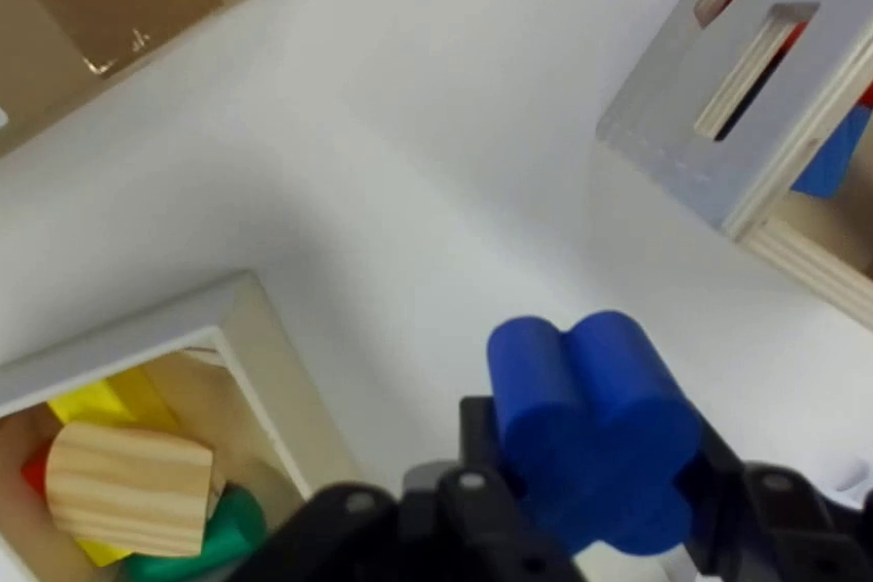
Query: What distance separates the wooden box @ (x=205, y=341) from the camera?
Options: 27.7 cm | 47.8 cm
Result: 27.7 cm
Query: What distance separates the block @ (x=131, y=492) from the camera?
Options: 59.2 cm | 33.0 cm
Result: 33.0 cm
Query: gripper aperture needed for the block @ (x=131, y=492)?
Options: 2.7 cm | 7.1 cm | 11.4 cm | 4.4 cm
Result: 7.1 cm
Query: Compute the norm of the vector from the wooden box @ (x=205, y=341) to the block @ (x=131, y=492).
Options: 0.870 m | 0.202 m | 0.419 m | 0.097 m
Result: 0.097 m
